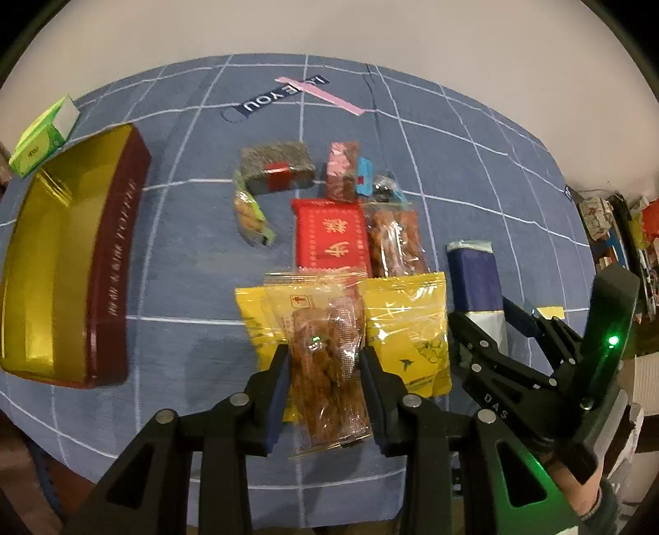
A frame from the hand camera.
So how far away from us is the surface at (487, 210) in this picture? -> 25.2 centimeters from the camera.
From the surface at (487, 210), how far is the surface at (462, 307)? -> Roughly 14.5 centimeters in a straight line.
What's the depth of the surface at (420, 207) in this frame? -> It's about 23.2 centimeters away.
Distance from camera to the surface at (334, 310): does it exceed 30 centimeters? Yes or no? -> No
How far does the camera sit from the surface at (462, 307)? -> Roughly 19.8 centimeters from the viewpoint.
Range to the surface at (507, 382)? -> Depth: 11.9 centimeters.
